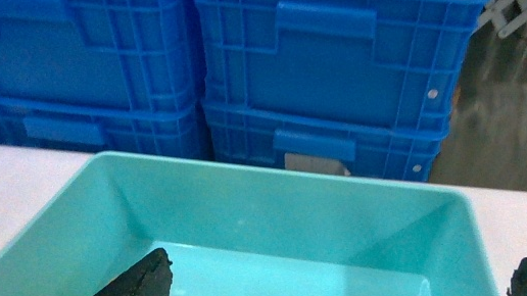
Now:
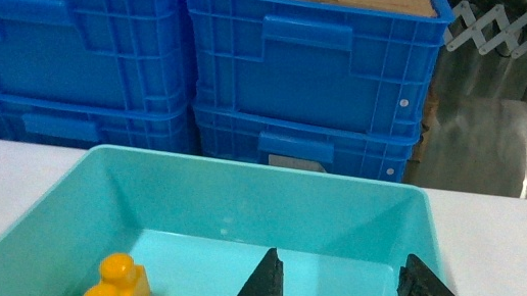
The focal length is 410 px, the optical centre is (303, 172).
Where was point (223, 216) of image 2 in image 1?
[239, 226]
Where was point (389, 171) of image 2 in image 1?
[416, 168]
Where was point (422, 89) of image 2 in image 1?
[452, 78]
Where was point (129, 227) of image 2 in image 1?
[137, 239]
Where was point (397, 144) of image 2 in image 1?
[425, 139]
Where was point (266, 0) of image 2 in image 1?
out of view
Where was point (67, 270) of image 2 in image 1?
[71, 293]
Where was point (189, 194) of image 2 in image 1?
[201, 203]
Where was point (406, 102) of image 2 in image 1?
[435, 93]
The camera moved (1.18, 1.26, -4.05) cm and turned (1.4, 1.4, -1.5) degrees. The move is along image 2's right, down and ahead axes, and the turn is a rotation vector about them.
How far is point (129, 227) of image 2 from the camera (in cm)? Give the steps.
Same point in image 1: (137, 239)
Lens distortion: small
With the camera's turn undone = (137, 239) rotated by (-1.4, -1.4, 1.5) degrees = (123, 246)
Parallax in y = 246 − 227 = 19 px
Pixels from centre = 246 − 172 = 74 px
Depth = (focal length × move down − pixels from centre × move ahead) ÷ parallax = (410 × 1.26 − 74 × (-4.05)) ÷ 19 = (516.6 − (-299.7)) ÷ 19 = 816.3 ÷ 19 = 43.0 cm
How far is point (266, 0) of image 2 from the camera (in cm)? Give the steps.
Same point in image 1: out of view, so can't triangulate
Depth by eye ≈ 46.7 cm
